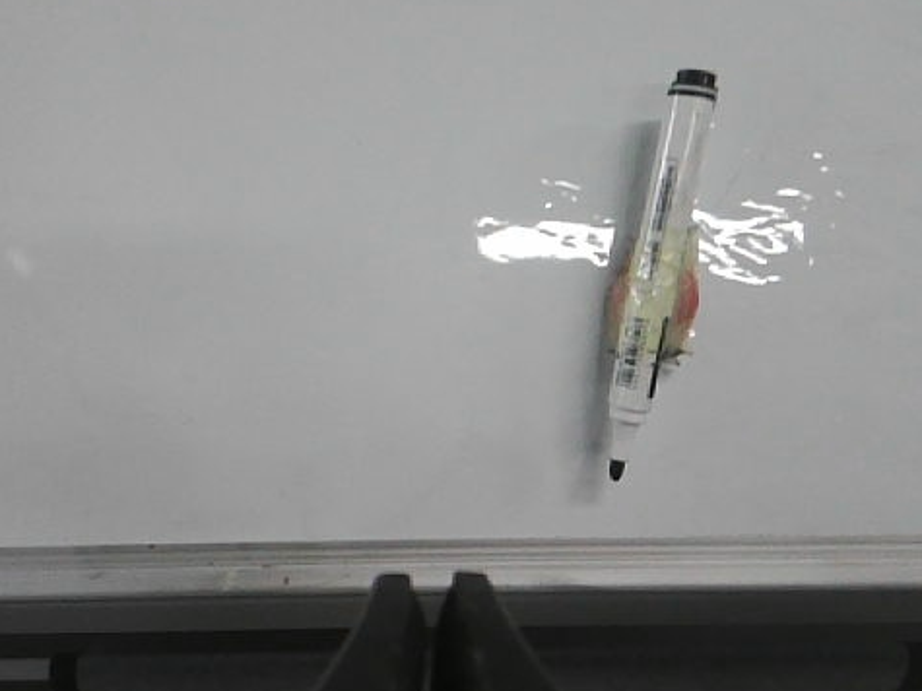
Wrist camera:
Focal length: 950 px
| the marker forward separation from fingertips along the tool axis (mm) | 198 |
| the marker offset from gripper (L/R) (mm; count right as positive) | +75 |
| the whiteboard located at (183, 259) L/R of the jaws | left |
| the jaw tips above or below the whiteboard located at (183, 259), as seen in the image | below |
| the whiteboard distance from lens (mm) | 334 |
